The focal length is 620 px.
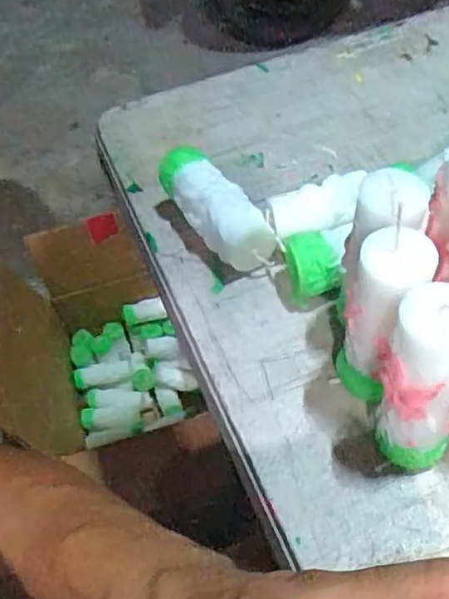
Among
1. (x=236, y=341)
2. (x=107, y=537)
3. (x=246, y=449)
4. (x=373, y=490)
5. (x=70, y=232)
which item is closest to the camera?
(x=107, y=537)

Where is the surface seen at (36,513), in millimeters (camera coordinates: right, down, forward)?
(-102, 117, 332)

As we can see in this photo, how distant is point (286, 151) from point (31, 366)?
2.967 feet

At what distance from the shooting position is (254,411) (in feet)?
1.20

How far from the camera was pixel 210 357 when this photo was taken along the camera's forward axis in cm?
40.3

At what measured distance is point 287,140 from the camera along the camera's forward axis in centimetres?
53.2

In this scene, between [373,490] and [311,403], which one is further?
[311,403]

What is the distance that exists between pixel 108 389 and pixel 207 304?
2.818ft

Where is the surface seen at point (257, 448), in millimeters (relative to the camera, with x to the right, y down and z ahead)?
(19, 87, 351)

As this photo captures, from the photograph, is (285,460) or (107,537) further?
(285,460)

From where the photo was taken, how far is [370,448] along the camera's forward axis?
13.24 inches

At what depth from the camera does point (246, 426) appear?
0.36m

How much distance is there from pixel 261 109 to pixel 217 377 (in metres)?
0.28

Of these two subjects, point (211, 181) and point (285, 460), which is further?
point (211, 181)

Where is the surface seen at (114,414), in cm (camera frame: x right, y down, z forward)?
(-22.0, 23.3, 123.8)

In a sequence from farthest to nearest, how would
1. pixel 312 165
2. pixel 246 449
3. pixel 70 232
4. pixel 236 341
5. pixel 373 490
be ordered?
pixel 70 232 > pixel 312 165 > pixel 236 341 > pixel 246 449 > pixel 373 490

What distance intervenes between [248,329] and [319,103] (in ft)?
0.82

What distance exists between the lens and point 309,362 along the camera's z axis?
384mm

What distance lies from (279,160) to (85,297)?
0.82 metres

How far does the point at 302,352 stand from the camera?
39.0cm

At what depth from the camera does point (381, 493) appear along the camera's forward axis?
32.0 centimetres

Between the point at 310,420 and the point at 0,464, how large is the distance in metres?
0.19

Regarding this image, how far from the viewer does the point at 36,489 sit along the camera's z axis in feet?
1.13
